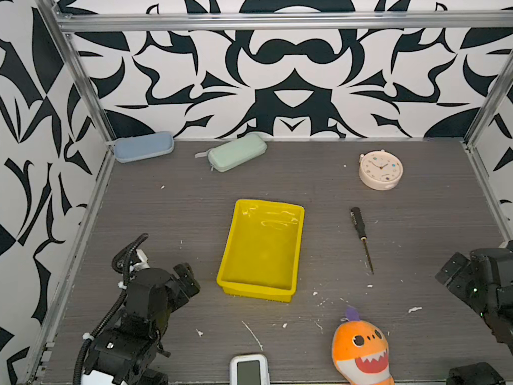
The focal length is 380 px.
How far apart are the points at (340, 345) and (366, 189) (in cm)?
48.3
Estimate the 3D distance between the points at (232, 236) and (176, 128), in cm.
49.5
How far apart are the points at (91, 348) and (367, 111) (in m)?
0.97
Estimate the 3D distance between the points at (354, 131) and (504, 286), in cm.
78.0
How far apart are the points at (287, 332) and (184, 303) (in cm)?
26.2
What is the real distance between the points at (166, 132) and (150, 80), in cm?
19.4
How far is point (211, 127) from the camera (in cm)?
123.9
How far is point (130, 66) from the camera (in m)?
1.07
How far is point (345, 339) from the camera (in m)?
0.77
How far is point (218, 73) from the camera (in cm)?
110.0
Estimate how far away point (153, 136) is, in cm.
122.8
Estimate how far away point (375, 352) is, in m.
0.75
